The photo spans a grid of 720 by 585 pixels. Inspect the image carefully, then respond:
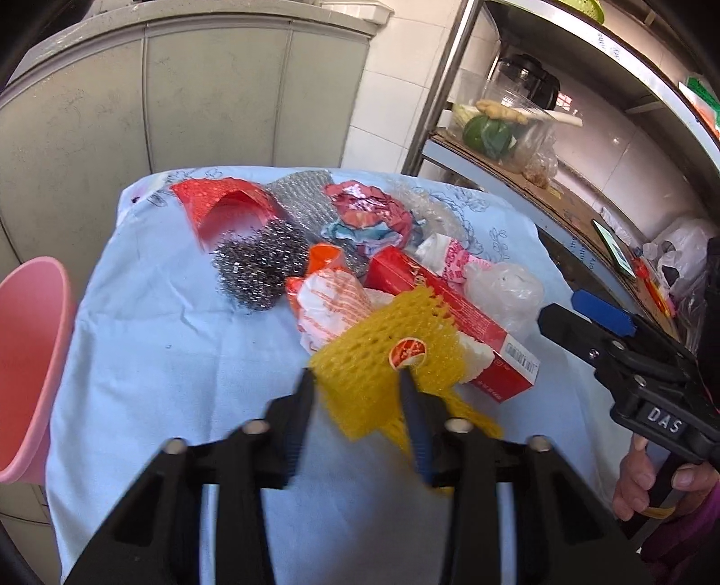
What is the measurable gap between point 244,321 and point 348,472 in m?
0.114

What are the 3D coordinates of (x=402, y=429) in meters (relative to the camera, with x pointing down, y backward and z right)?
(0.068, -0.140, 0.024)

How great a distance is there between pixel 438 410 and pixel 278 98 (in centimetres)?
85.7

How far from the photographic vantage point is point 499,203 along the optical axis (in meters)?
0.358

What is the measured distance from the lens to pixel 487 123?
38.7 centimetres

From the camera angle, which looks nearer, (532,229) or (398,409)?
(398,409)

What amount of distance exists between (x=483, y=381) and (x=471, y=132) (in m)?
0.466

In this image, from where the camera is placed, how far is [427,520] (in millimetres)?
118

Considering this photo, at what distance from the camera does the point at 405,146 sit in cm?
88.5

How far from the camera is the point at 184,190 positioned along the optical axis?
197mm

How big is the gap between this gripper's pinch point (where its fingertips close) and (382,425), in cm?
3.1

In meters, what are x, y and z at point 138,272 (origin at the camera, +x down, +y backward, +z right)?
(-0.026, -0.168, -0.174)

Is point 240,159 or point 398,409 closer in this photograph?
point 398,409

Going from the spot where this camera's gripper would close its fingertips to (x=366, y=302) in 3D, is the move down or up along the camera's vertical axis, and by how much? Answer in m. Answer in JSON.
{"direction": "up", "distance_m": 0.036}

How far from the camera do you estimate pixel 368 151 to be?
983mm

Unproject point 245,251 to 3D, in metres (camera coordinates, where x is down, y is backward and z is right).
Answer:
(-0.035, -0.166, -0.073)

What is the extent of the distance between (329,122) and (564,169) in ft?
2.657

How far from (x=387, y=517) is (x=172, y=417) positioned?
0.131m

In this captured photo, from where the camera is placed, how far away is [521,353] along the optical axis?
158 mm

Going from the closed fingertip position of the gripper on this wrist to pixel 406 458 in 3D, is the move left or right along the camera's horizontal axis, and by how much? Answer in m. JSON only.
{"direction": "right", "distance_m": 0.028}

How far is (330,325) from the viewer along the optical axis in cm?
13.5

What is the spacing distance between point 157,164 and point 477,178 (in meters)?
0.699

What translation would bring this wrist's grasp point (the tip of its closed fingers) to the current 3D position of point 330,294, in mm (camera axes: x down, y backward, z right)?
(-40, -5, -13)

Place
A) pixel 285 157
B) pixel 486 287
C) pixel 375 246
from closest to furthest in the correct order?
pixel 486 287
pixel 375 246
pixel 285 157

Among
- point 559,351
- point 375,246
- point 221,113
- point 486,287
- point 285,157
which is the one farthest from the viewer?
point 285,157

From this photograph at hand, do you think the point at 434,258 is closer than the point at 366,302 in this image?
No

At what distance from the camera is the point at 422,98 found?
28.54 inches
